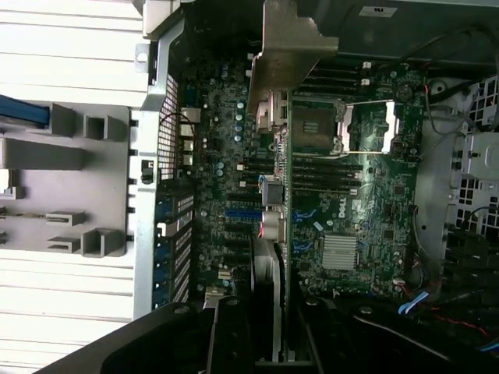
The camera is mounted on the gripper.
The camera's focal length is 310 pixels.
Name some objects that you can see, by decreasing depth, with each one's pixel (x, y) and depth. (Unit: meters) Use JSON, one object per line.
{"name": "blue plastic part", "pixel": [229, 213], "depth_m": 0.403}
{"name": "silver heat sink", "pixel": [340, 252], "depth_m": 0.401}
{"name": "blue plastic part", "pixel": [299, 248], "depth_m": 0.401}
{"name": "green motherboard", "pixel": [364, 195], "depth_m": 0.401}
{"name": "blue plastic part", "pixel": [297, 216], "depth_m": 0.400}
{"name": "blue plastic part", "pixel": [190, 94], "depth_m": 0.389}
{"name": "blue plastic part", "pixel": [36, 118], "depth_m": 0.361}
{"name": "blue plastic part", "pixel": [405, 308], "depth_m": 0.315}
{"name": "blue plastic part", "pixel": [161, 298], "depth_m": 0.297}
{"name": "blue plastic part", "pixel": [161, 275], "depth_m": 0.292}
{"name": "blue plastic part", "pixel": [162, 252], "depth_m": 0.290}
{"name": "blue plastic part", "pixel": [164, 209], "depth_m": 0.286}

